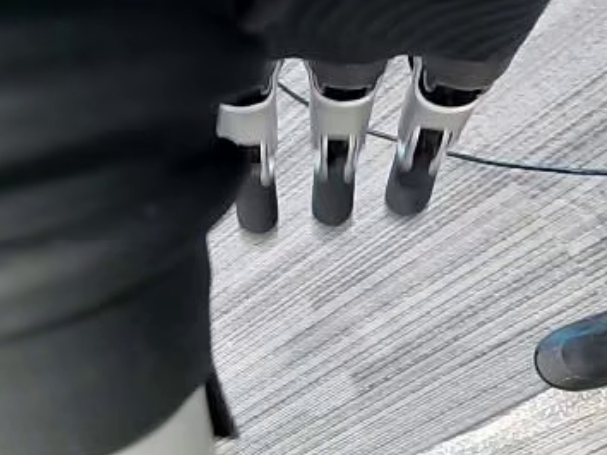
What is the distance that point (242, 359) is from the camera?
68.0 centimetres

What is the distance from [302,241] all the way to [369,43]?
0.586 m

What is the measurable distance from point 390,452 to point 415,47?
59.2 cm

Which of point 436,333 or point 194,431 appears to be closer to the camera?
point 194,431

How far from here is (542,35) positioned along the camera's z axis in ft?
1.844

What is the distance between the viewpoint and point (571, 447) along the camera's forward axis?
51.5 centimetres

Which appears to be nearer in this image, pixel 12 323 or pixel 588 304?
pixel 12 323

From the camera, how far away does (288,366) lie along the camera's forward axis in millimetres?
652

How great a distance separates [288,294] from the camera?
2.167 ft

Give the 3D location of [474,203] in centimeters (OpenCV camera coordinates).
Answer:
(19.0, -2.6, 57.6)

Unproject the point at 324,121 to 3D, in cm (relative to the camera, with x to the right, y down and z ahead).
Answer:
(0.6, -3.0, 14.7)

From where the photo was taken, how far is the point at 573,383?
0.508m

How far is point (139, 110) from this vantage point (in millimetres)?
47

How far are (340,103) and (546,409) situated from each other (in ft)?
1.665

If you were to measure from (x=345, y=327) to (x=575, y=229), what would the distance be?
274 millimetres

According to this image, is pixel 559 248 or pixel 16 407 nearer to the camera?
pixel 16 407

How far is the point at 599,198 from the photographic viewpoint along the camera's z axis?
52.6 centimetres

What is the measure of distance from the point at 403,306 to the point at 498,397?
0.137 metres

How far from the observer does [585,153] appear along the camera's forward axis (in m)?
0.534

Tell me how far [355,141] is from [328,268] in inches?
19.41

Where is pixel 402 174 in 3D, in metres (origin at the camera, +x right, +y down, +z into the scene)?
(0.030, -0.016, 0.156)
